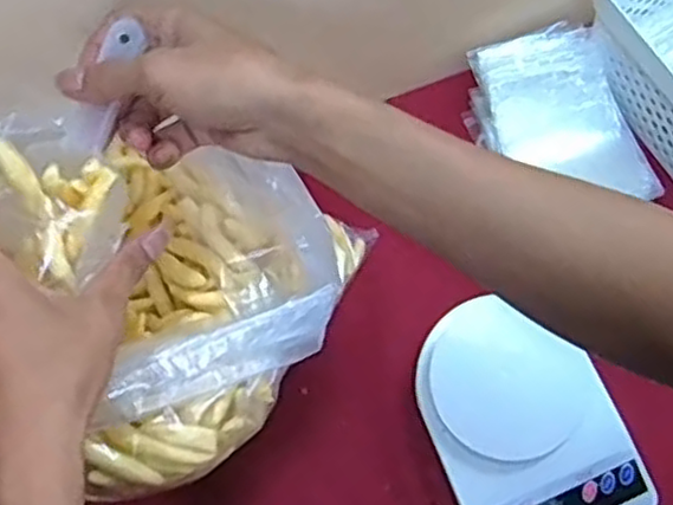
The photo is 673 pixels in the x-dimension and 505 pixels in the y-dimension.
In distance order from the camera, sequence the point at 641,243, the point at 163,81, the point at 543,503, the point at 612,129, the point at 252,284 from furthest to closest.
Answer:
the point at 612,129
the point at 543,503
the point at 252,284
the point at 163,81
the point at 641,243

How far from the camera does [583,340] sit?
383mm

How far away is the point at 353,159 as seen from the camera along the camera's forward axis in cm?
38.4

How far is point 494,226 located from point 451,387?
8.65 inches

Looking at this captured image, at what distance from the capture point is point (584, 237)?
0.35m

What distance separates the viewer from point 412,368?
59.4 centimetres

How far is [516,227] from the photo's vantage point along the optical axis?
0.36 meters

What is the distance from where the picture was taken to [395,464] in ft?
1.90

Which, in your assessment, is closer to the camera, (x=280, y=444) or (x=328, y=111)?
(x=328, y=111)

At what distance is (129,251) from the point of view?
16.54 inches

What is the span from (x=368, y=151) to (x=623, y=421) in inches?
12.30

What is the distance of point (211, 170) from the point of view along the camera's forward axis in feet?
1.71

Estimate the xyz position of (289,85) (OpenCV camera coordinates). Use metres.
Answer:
(-0.022, -0.079, 0.370)

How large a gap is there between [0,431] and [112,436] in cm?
10.6

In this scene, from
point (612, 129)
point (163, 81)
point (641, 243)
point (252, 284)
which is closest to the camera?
point (641, 243)

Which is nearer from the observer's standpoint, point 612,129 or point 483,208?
point 483,208

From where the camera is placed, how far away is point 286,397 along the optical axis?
0.60 metres

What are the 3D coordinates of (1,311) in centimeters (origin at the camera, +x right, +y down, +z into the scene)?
(-14.2, 2.4, 36.6)

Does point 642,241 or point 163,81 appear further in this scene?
point 163,81

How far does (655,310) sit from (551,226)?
0.199 ft

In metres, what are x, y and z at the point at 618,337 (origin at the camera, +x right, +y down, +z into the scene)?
(0.135, 0.041, 0.367)

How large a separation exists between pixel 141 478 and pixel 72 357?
115mm

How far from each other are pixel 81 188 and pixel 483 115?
36.7cm
